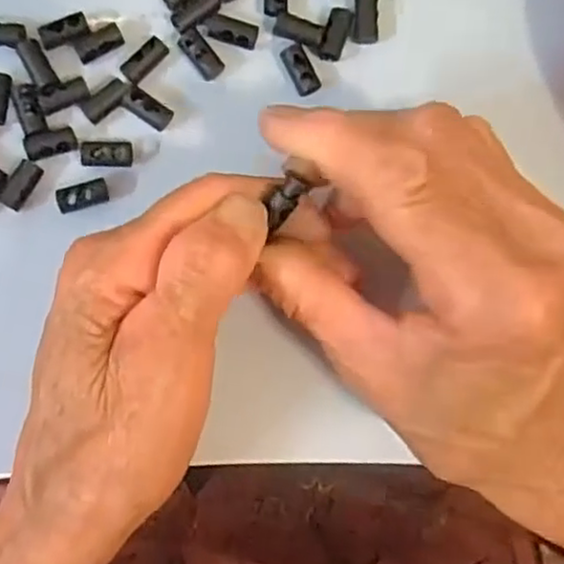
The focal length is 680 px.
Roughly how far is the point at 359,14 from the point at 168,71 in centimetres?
7.3

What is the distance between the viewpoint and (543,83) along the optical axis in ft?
0.839

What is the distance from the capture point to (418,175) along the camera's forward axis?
168mm

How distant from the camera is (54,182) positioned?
9.34 inches

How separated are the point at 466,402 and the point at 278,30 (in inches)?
5.64

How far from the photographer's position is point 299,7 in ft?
0.814

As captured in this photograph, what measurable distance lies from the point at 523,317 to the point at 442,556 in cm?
26.7

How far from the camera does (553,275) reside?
171mm

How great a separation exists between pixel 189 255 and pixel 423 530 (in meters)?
0.282

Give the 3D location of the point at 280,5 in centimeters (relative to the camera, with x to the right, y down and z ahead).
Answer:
(-0.1, -10.2, 24.3)

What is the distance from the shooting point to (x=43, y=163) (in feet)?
0.769

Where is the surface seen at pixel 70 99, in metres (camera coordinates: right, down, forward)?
(-0.076, -0.065, 0.233)

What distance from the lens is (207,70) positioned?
23.9 cm

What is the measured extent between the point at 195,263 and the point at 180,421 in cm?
4.0

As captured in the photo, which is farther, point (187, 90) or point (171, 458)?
point (187, 90)

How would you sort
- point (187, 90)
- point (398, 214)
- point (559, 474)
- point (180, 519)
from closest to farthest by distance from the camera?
point (398, 214) < point (559, 474) < point (187, 90) < point (180, 519)

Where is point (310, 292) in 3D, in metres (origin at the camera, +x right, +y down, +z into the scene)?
(0.008, 0.003, 0.198)

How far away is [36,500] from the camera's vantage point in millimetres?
179

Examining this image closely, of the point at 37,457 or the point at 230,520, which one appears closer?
the point at 37,457

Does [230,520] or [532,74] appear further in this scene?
[230,520]

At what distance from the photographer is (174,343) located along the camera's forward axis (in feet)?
0.564

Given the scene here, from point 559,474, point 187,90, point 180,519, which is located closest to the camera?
point 559,474
